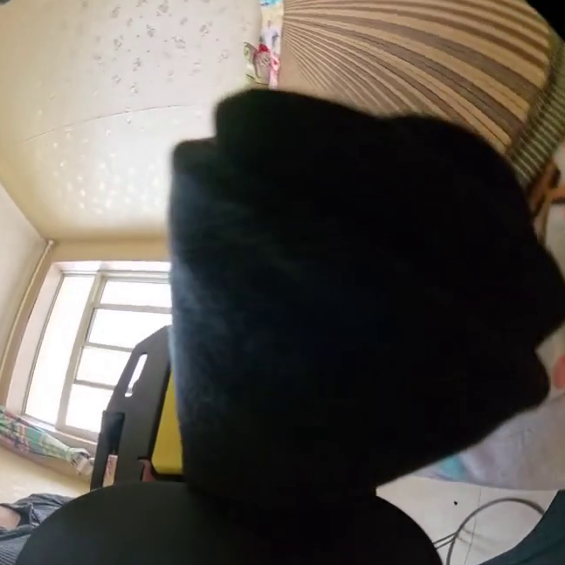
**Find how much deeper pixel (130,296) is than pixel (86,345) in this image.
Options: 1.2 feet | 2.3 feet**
1.2 feet

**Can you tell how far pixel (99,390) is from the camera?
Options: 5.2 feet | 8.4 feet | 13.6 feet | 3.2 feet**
5.2 feet

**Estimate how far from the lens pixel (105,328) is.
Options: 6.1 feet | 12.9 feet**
6.1 feet

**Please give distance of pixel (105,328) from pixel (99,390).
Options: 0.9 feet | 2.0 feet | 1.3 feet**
2.0 feet

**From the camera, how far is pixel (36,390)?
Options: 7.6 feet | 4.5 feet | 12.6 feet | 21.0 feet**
4.5 feet

